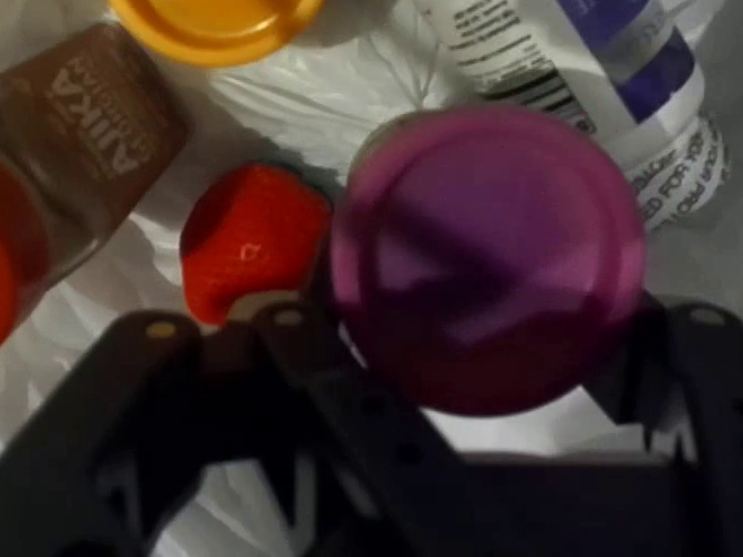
Width of the purple-lidded cup @ 485,259 please.
Approx. 5.1cm

Find the distance between the purple-lidded cup @ 485,259 and the camera.
Approx. 13.2cm

